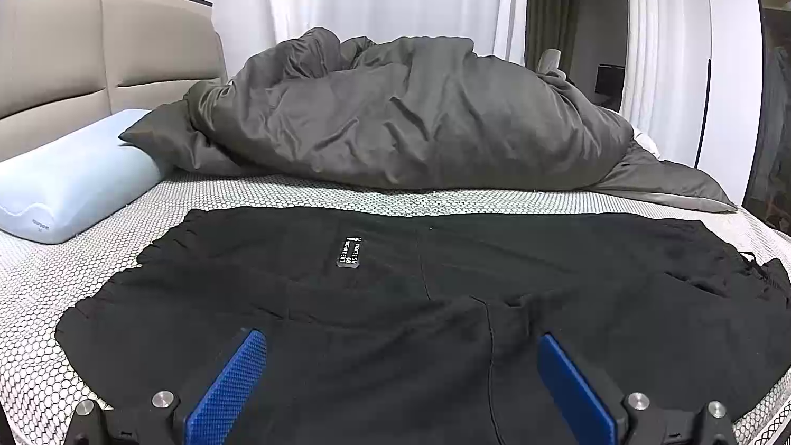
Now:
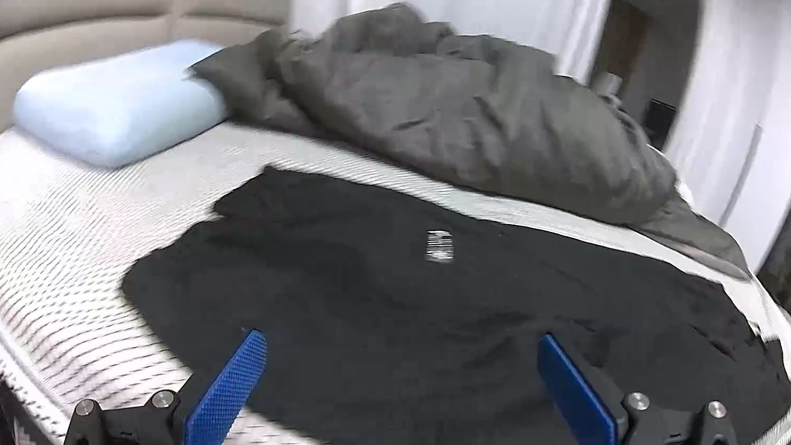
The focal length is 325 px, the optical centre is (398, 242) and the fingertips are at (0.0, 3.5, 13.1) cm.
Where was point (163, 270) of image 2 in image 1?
[85, 316]
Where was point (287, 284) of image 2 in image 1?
[207, 314]
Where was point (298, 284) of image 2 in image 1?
[217, 313]
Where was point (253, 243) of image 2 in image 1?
[165, 281]
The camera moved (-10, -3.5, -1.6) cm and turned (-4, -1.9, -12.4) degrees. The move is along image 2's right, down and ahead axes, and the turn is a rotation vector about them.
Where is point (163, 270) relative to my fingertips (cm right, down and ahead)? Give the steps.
Same point in image 1: (85, 316)
Lens distortion: too large to triangulate
Depth by eye ≈ 24.6 cm
Right of the camera ≈ -22.1 cm
Down from the camera ≈ 2.6 cm
Offset = (right, down, depth) − fingertips = (-22.1, 2.6, 24.6) − (0.0, 3.5, 13.1) = (-22.1, -0.9, 11.5) cm
Between the fingers? no
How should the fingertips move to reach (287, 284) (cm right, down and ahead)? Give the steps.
Same point in image 1: (207, 314)
Lens distortion: too large to triangulate
Depth by eye ≈ 30.8 cm
Right of the camera ≈ -11.0 cm
Down from the camera ≈ 4.1 cm
Offset = (right, down, depth) − fingertips = (-11.0, 4.1, 30.8) − (0.0, 3.5, 13.1) = (-11.0, 0.6, 17.7) cm
Between the fingers? no
